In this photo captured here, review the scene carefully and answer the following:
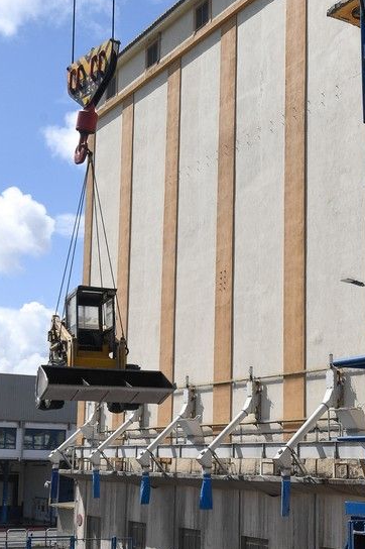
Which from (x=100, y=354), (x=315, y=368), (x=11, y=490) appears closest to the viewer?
(x=100, y=354)

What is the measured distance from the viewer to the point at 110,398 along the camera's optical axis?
1670 centimetres

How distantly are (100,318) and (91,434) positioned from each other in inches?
639

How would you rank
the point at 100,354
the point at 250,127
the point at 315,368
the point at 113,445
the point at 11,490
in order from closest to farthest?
the point at 100,354 < the point at 315,368 < the point at 250,127 < the point at 113,445 < the point at 11,490

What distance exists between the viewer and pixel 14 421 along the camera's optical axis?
64.0m

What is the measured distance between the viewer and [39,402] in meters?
16.7

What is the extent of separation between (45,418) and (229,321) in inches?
1658

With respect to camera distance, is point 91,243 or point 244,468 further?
point 91,243

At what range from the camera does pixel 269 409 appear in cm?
2423

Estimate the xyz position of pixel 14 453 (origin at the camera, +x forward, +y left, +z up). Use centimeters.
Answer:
(6362, 1341, -1428)

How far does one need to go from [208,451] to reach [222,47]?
552 inches

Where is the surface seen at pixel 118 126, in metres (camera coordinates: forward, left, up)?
(35.02, 2.75, 6.31)

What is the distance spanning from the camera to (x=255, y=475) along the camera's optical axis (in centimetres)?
2246

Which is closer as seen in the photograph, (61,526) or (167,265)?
(167,265)

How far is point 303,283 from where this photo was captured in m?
23.5

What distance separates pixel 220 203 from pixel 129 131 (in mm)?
8174

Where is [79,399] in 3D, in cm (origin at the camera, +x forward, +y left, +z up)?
(1606, 207, -250)

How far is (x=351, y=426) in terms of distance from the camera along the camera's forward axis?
66.9ft

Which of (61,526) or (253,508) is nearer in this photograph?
(253,508)

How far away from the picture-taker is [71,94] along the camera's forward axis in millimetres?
21491

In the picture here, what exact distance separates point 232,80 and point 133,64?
7.90 metres

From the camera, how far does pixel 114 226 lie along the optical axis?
3442 cm

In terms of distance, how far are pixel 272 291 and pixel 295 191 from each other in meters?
3.08
